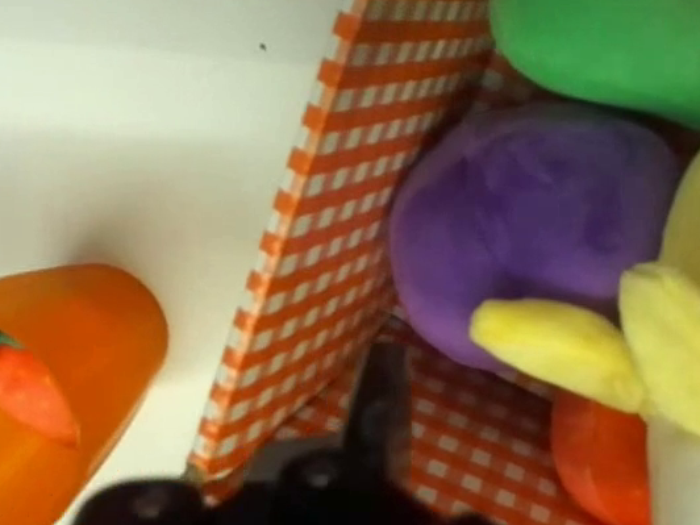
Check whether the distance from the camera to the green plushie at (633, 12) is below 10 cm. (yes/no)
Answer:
No
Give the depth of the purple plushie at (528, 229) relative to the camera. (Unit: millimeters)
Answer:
238
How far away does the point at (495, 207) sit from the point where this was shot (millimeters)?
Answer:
242
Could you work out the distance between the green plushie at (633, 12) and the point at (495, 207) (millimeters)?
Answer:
59
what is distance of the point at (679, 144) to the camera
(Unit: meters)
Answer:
0.252
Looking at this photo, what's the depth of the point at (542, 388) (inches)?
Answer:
11.9
